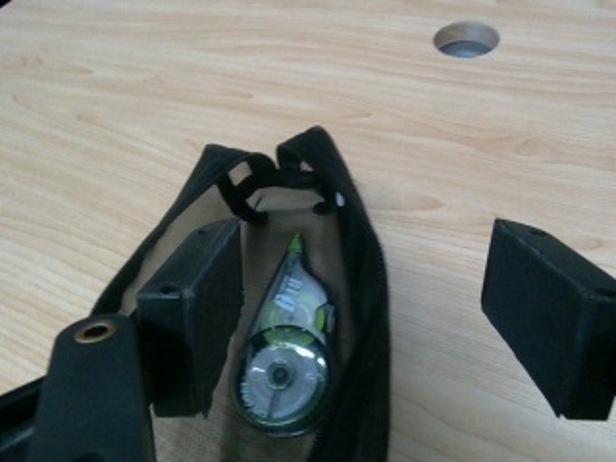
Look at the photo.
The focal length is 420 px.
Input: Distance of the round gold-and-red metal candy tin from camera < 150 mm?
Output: No round gold-and-red metal candy tin in view, so I can't say.
Input: Which is nearer to the camera, would you say: point (128, 128) or point (455, 305)? Answer in a sentence.
Output: Looking at point (128, 128) and point (455, 305), what sits nearer the lens is point (455, 305).
Input: Point to a roller, then give the depth in millimetres.
Output: (287, 337), 196 mm
Input: How far does the camera sit from point (405, 91)? Answer in a sentence.
Output: In this image, the depth of point (405, 91) is roughly 302 mm.
